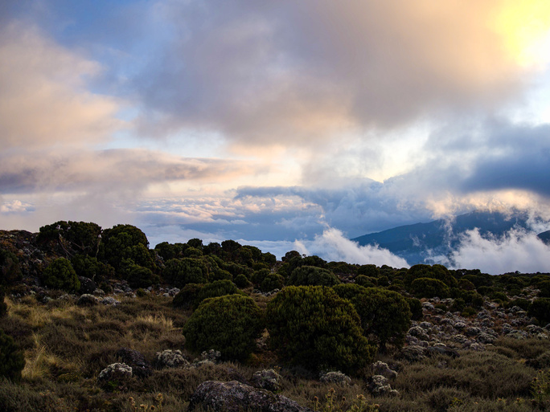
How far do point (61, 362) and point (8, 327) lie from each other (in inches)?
153

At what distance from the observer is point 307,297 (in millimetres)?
10189

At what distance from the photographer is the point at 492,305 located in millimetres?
22444

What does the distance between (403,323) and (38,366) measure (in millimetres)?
11356

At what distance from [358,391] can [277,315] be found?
3.65 metres

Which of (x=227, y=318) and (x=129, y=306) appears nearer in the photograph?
(x=227, y=318)

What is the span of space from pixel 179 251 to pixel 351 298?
3260cm

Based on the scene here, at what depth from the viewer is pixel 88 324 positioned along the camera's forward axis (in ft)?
41.3

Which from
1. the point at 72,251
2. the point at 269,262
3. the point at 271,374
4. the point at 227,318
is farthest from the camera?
the point at 269,262

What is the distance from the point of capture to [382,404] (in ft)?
20.0

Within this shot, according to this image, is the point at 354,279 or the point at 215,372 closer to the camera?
the point at 215,372

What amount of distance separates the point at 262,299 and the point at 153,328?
10.1 meters

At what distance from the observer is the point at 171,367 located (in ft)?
28.5

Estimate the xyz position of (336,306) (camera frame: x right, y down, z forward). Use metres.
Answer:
(2.03, 3.32, 9.92)

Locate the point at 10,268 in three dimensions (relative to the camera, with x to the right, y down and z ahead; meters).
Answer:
(-13.90, 3.36, 16.70)

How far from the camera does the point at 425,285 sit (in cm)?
2618

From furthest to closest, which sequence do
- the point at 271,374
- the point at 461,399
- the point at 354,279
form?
the point at 354,279 → the point at 271,374 → the point at 461,399

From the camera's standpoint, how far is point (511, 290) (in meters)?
31.0

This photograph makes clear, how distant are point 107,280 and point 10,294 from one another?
326 inches

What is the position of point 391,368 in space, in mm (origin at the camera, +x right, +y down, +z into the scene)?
(3724, 5216, 9598)

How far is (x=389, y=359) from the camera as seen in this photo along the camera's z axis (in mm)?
10531

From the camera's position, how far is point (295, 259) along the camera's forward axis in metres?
32.5

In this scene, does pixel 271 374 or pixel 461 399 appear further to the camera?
pixel 271 374
